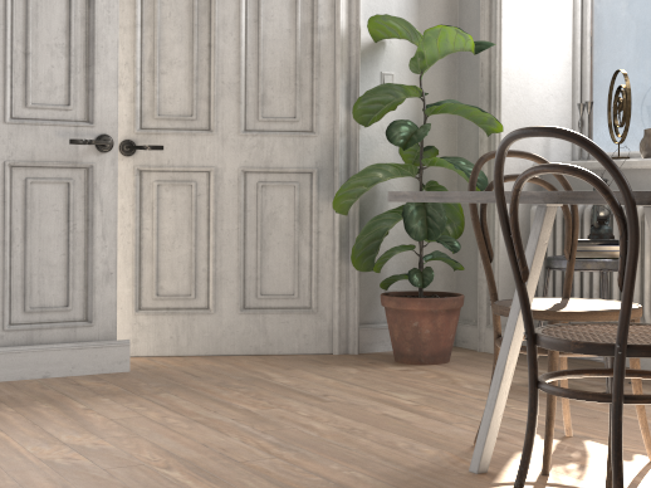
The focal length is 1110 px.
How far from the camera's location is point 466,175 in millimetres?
4962

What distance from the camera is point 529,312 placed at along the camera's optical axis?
2.58 m

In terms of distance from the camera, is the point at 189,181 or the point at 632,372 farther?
the point at 189,181

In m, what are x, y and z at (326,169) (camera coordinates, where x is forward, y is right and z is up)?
(5.39, 0.00, 0.36)

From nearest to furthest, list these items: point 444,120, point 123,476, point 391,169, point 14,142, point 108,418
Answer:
1. point 123,476
2. point 108,418
3. point 14,142
4. point 391,169
5. point 444,120

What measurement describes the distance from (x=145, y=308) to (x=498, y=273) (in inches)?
67.4

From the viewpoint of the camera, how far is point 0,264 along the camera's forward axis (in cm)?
466

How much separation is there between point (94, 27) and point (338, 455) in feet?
7.82

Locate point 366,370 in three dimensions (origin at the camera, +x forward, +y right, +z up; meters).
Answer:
(4.93, 0.18, -0.56)

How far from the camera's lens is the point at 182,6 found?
531 cm

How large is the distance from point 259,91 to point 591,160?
1622mm

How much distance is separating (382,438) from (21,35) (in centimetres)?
236

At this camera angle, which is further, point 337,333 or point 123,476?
point 337,333

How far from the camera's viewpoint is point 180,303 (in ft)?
17.6

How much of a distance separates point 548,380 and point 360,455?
2.72 ft

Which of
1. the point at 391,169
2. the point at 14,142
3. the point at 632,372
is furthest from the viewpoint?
the point at 391,169

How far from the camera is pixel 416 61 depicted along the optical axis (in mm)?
5151

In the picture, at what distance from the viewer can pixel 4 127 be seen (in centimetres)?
464

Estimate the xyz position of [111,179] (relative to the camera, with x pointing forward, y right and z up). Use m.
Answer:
(4.87, -0.93, 0.28)

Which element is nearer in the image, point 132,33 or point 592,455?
point 592,455

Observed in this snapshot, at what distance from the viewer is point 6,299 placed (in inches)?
184

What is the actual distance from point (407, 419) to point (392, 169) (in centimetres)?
163

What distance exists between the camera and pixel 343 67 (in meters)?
5.38
